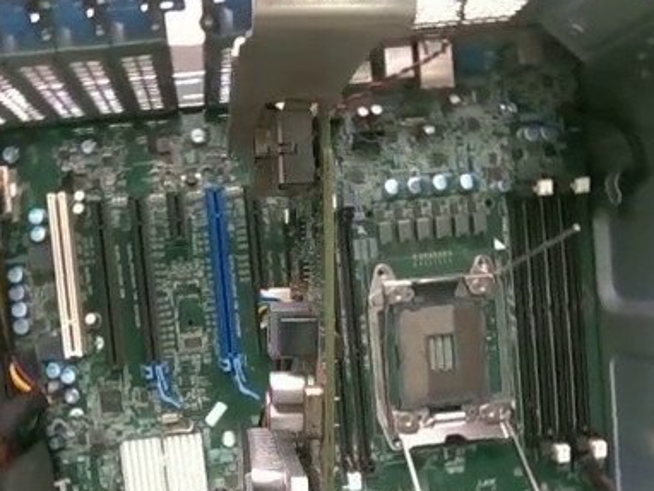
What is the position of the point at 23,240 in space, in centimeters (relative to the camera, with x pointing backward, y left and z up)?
(-34.4, 16.2, 0.3)

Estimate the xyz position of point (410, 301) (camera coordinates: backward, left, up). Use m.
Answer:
(-0.374, -0.044, -0.031)

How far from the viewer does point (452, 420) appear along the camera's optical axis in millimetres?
370

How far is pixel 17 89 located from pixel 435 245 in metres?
0.23

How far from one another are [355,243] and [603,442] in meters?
0.17

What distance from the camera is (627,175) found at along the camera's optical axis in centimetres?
36.9

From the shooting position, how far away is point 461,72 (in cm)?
38.4

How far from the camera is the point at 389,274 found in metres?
0.37

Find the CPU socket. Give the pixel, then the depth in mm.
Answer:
(445, 349), 378 mm

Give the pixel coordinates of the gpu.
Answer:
(324,325)

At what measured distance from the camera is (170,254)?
35.6cm

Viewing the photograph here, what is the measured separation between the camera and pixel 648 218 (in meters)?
0.36

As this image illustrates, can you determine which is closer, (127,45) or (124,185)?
(127,45)

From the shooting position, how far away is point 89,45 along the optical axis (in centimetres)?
25.2

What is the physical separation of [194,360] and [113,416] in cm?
5.3

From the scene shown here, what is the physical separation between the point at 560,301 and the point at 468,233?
0.06 meters

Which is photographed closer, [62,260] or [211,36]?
[211,36]

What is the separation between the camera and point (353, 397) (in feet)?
1.20

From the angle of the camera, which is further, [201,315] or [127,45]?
[201,315]
